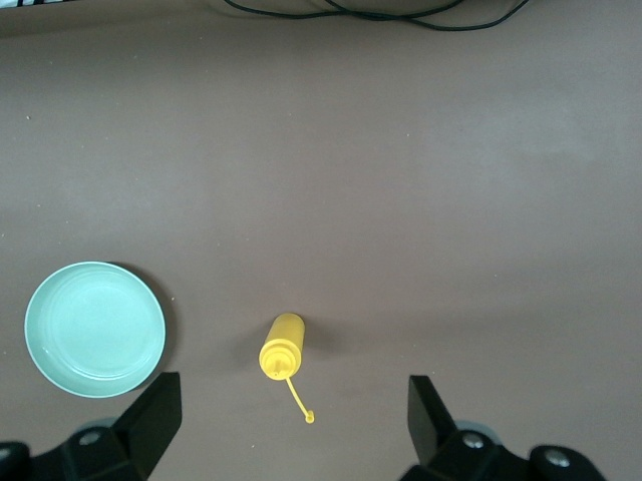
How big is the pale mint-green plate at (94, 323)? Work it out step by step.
True size ~ 19.7 cm
Edges: (25, 329), (165, 329)
Apparent size = 165 - 25 = 140 px
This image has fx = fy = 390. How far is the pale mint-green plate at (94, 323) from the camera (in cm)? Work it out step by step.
Distance from the camera = focal length * true size / apparent size = 390 * 19.7 / 140 = 54.9 cm
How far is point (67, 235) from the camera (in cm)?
56.4
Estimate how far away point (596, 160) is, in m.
0.568
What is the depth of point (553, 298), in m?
0.580
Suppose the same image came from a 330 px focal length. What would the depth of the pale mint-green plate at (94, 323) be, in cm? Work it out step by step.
Distance from the camera = focal length * true size / apparent size = 330 * 19.7 / 140 = 46.4 cm
